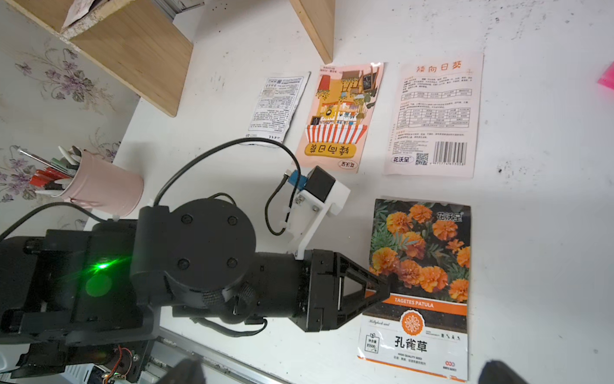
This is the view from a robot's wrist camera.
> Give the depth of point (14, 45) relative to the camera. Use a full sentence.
The estimated depth of point (14, 45) from the camera is 67.1 centimeters.
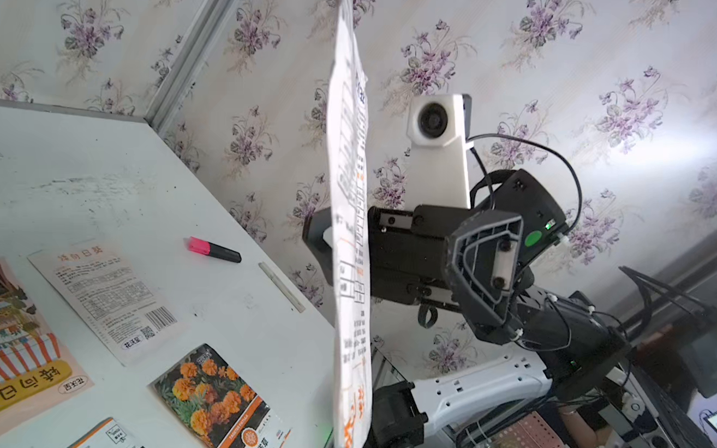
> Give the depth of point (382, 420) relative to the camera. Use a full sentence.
The estimated depth of point (382, 420) from the camera is 49.5 centimeters.
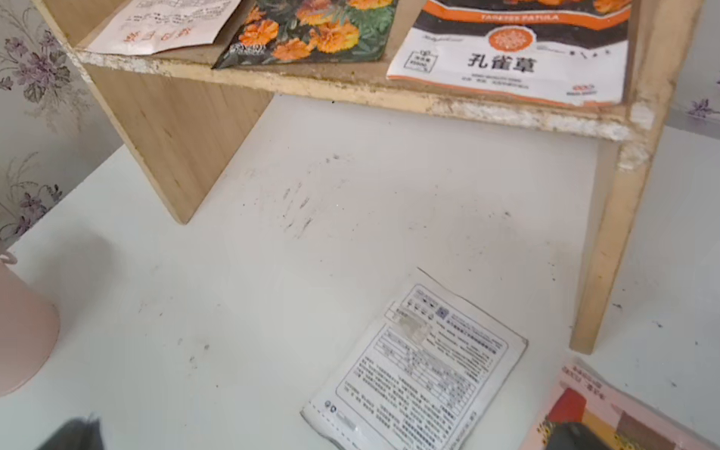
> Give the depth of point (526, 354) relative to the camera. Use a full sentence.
The estimated depth of point (526, 354) from the camera is 40.6 centimeters.
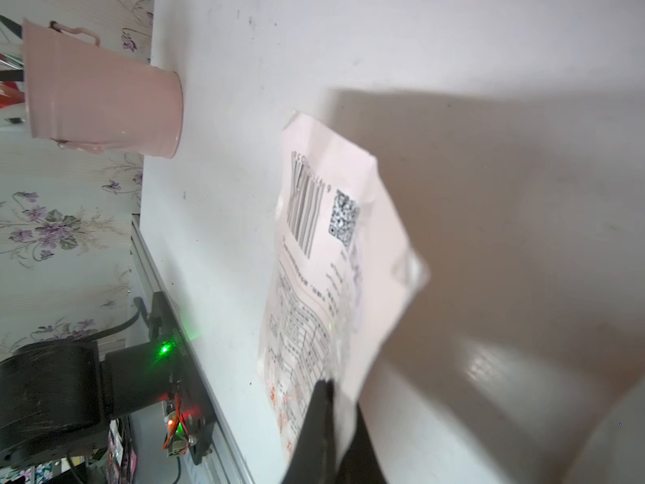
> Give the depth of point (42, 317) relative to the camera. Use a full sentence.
The estimated depth of point (42, 317) from the camera is 49.8 centimeters.
